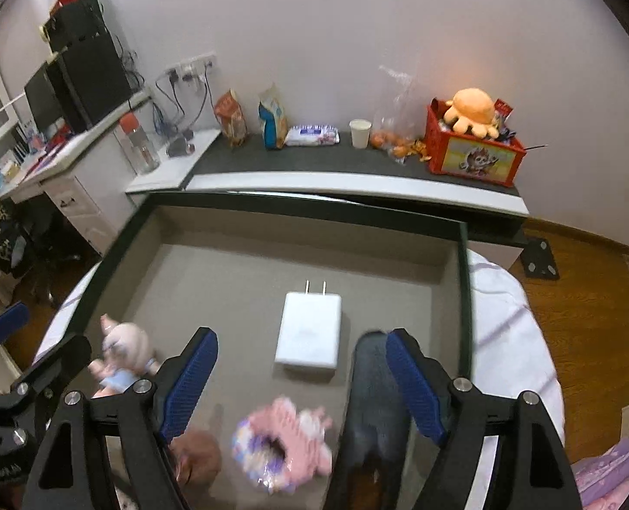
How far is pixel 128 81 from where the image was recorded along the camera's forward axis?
74.1 centimetres

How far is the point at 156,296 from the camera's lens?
0.22 meters

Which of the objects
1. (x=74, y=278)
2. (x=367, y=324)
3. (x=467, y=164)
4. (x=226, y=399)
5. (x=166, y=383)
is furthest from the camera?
(x=74, y=278)

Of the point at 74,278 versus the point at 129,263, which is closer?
the point at 129,263

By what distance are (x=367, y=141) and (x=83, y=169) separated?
1016mm

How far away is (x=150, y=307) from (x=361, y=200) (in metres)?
0.67

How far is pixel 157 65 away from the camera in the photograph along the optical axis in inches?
30.26

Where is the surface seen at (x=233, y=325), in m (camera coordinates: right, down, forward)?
(-0.063, 0.054, 0.196)

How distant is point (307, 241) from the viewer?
22.0cm

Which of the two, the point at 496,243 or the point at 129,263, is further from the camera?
the point at 496,243

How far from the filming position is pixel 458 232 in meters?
0.17

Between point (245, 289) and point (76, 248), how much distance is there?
1.84 metres

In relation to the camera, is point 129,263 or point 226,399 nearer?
point 226,399

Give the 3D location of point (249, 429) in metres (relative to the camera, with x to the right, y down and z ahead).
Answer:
(-0.037, 0.101, 0.128)

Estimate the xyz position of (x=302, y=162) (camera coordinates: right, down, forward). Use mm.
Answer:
(-39, -307, 853)

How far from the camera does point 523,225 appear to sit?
1.11 metres

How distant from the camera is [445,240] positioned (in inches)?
7.19

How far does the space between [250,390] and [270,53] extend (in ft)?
3.28

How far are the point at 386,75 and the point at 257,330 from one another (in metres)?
0.82

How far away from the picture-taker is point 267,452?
0.403 feet

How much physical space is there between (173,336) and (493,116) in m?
0.97

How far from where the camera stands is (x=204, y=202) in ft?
0.71

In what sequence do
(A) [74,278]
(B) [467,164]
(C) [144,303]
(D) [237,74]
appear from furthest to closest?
(A) [74,278] → (D) [237,74] → (B) [467,164] → (C) [144,303]
